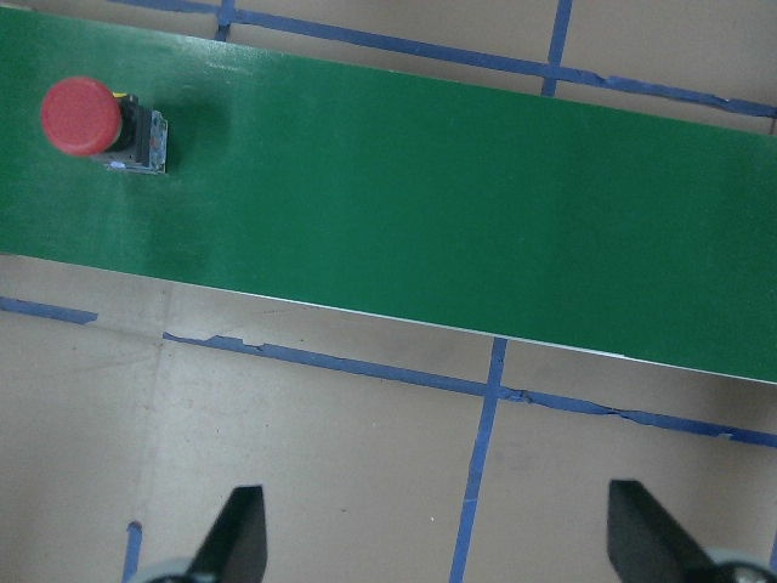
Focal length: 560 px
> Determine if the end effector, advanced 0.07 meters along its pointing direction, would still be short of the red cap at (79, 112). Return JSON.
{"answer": true}
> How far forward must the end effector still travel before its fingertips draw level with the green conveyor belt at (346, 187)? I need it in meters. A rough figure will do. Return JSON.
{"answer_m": 0.20}
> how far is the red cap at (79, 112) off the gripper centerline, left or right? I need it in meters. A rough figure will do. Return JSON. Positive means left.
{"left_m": 0.17}
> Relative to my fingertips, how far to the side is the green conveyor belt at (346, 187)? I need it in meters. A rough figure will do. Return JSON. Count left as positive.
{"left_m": 0.04}
